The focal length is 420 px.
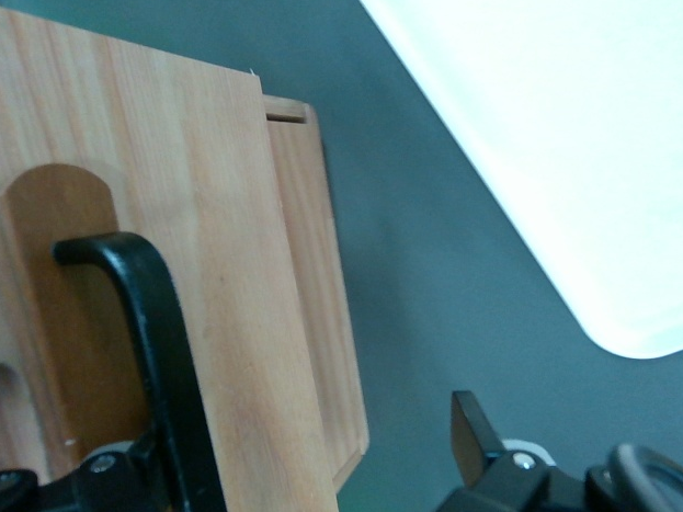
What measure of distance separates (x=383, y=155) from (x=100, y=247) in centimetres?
27.4

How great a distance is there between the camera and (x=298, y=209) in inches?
13.71

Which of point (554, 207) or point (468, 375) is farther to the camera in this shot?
point (468, 375)

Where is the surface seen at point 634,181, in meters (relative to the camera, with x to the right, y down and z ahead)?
(0.193, -0.049, 0.272)

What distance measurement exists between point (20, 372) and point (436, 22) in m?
0.326

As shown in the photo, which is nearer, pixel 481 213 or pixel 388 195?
pixel 481 213

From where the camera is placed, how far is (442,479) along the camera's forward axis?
0.397m

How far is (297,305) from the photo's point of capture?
23.4cm

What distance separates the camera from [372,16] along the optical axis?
33.3 centimetres

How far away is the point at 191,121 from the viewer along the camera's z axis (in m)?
0.183

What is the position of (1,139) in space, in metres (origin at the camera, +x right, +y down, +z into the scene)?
(-0.100, -0.034, 0.124)

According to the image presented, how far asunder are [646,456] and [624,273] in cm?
23.4

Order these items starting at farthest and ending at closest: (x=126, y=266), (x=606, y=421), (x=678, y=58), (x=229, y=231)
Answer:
(x=606, y=421)
(x=678, y=58)
(x=229, y=231)
(x=126, y=266)

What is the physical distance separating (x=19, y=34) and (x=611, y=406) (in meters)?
0.393

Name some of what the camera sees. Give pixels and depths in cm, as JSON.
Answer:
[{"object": "handle", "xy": [159, 341], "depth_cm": 11.3}]

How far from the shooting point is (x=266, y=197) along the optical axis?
0.725 feet

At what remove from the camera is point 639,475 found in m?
0.084

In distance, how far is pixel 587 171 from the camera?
0.284 meters
